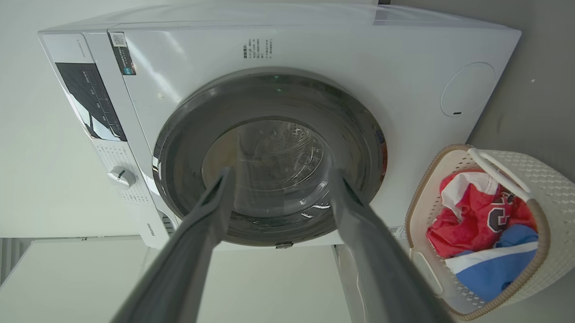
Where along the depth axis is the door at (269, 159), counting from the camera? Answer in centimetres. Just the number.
58.1
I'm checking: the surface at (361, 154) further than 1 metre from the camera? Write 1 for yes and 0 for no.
0
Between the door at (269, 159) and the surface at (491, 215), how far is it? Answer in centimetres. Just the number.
45.6
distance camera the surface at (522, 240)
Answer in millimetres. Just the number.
386
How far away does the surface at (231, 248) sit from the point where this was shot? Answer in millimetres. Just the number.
690
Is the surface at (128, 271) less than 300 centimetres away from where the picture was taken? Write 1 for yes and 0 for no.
1
